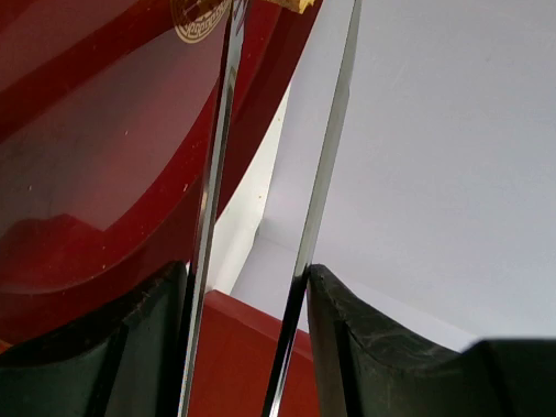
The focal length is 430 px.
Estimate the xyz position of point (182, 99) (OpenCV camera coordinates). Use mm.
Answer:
(-44, -51, 201)

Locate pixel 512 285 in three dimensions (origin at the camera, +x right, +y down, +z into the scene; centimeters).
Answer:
(41.7, 13.7, 77.4)

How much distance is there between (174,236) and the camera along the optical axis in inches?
9.76

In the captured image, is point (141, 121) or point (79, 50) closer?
point (79, 50)

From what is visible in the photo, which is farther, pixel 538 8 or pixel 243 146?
pixel 538 8

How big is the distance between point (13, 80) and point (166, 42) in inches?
2.89

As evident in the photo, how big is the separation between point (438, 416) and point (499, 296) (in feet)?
2.963

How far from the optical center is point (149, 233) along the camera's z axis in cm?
23.6

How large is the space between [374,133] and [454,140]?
0.096 metres

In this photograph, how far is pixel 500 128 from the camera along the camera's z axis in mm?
455

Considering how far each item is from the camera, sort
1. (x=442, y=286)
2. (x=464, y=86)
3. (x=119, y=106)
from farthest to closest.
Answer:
(x=442, y=286) > (x=464, y=86) > (x=119, y=106)

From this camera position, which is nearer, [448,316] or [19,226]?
[19,226]

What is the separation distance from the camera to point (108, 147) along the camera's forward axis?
0.153 m

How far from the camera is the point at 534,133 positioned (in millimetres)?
443

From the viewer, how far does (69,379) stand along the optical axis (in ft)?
0.199

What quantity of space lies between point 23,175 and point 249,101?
203 mm

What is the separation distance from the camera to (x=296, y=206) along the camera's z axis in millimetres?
855

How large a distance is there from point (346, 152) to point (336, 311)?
53.3cm

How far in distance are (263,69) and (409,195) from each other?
1.346 feet

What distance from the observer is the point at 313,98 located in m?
0.536

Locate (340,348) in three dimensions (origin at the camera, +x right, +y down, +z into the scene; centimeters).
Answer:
(1.2, 2.7, 8.4)

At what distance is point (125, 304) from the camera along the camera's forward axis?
0.101 meters

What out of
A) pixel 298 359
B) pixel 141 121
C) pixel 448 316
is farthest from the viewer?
pixel 448 316
